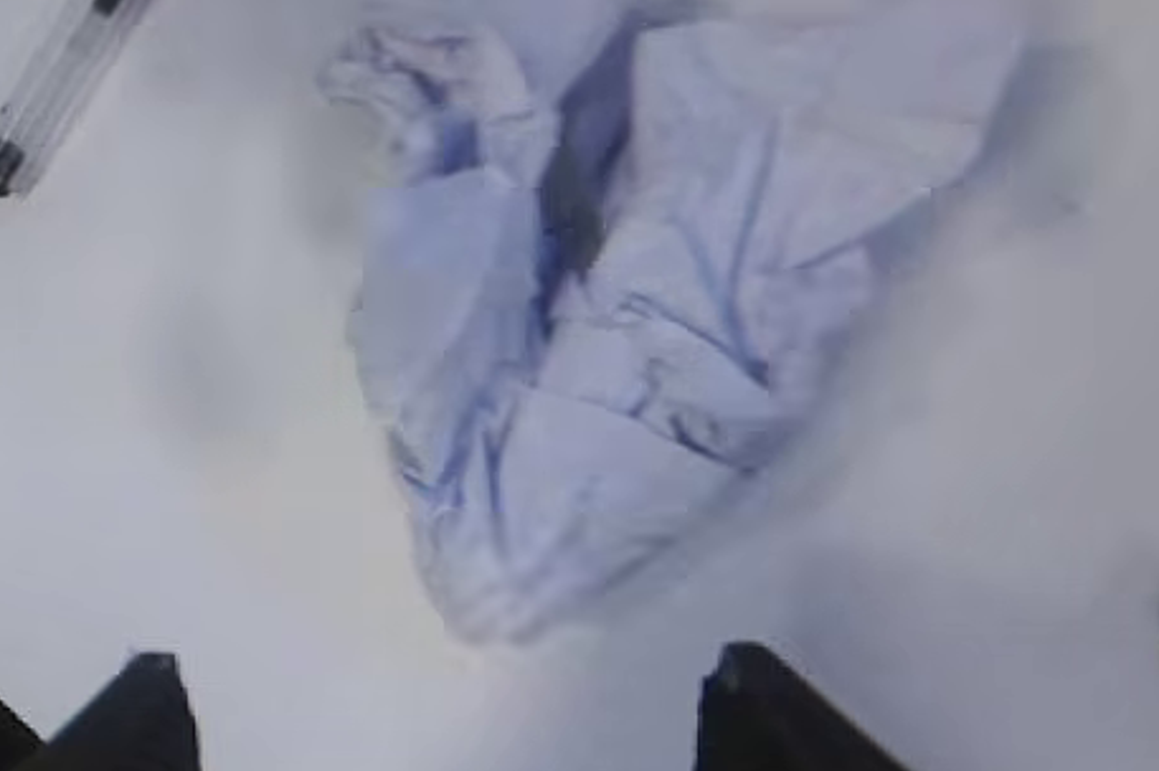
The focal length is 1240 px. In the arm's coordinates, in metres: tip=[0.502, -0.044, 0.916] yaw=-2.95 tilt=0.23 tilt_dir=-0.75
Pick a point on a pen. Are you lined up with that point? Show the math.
Pen: at (46, 102)
Going straight down, the gripper lands at: (494, 464)
Error right in the picture ≈ -0.089 m
Error up in the picture ≈ 0.055 m
Picture right, in the arm's axes = (cos(yaw), sin(yaw)) = (cos(-2.95), sin(-2.95)) = (-0.982, -0.190)
Picture up, in the arm's axes = (-sin(yaw), cos(yaw)) = (0.190, -0.982)
Move = error right × picture right + error up × picture up = -0.089 × (-0.982, -0.190) + 0.055 × (0.190, -0.982) = (0.098, -0.037) m
Goal = tip + move = (0.502, -0.044) + (0.098, -0.037) = (0.600, -0.081) m
Length of the move = √(0.098² + (-0.037)²) = 0.105 m
Lined up (within 0.02 m)? 0.105 ≥ 0.02, so no
